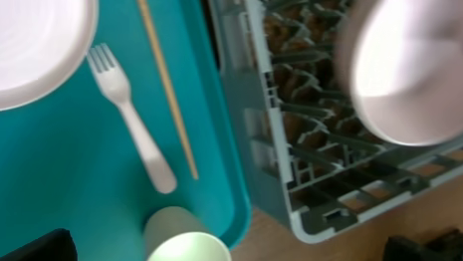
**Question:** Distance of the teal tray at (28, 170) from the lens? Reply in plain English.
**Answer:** Around 295 millimeters.

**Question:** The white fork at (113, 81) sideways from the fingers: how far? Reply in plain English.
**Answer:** Just about 109 millimeters to the left.

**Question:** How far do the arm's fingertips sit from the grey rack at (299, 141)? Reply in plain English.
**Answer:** The grey rack is 292 millimeters away.

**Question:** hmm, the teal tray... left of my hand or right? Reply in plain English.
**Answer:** Easy: left.

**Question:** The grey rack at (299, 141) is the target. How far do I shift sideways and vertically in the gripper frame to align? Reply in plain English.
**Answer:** Aligning the claw with the grey rack at (299, 141) in the end effector's frame takes 80 millimeters to the right and 103 millimeters down.

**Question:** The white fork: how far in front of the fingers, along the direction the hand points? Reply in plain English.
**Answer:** About 220 millimeters, forward only.

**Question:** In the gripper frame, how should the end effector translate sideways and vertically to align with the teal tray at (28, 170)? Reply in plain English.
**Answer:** It's 185 millimeters to the left and 90 millimeters down in the gripper's frame.

